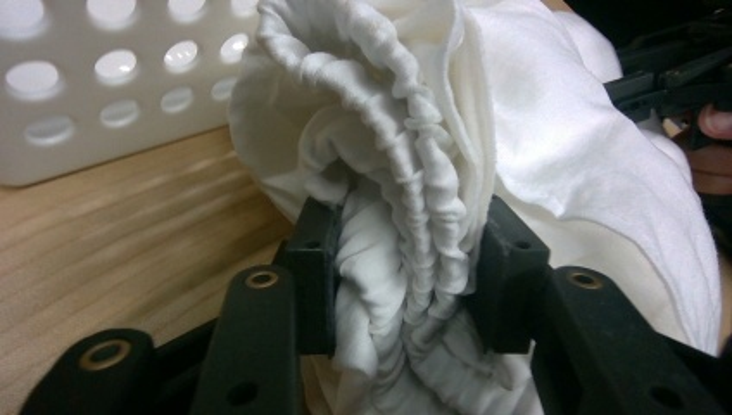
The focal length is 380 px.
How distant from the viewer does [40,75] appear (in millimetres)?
73

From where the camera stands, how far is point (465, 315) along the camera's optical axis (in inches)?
3.31

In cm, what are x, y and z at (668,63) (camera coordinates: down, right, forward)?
(-8.4, 17.7, 21.7)

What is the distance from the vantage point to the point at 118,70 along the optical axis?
3.25 inches

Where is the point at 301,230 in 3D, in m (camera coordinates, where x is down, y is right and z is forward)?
(0.005, -0.013, 0.078)

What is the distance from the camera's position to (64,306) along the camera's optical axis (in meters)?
0.09

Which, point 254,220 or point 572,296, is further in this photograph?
point 254,220

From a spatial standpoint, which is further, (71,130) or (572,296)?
(71,130)

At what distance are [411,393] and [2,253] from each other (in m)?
0.10

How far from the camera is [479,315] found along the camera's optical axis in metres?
0.08

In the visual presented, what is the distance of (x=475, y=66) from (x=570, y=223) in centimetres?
5.0

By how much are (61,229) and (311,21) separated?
8.2 centimetres

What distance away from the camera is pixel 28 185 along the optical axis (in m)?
0.10

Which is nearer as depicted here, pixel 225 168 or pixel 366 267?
pixel 366 267

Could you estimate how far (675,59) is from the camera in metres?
0.22

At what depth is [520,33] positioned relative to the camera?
0.401ft

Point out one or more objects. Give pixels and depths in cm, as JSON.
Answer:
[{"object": "basket wall", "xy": [94, 78], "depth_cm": 8.0}]
